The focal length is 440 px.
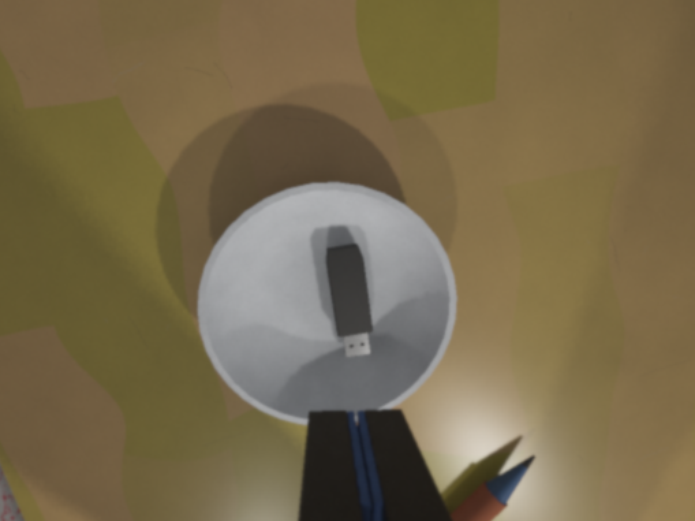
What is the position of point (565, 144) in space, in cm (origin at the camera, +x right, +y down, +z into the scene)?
(9.8, -5.2, 21.1)

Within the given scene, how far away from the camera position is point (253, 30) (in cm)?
18.3

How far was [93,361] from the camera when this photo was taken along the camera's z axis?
21.0cm

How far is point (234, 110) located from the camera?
0.190 m

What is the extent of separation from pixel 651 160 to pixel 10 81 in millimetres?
286

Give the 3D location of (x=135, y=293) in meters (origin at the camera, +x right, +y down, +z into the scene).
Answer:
(-0.103, 0.016, 0.204)

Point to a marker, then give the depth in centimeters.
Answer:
(489, 499), 24.2 centimeters

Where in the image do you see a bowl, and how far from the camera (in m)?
[291, 305], 0.211 m

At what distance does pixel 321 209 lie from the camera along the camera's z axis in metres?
0.193

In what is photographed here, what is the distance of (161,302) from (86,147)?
0.253ft

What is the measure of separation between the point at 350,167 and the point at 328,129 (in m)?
0.019

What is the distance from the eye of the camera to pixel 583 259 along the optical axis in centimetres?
22.7

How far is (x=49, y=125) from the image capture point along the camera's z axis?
18.2 centimetres

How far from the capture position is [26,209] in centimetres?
18.9

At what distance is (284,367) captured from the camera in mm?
213

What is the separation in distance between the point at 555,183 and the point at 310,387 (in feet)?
0.494

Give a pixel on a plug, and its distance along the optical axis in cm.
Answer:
(350,297), 20.2 cm
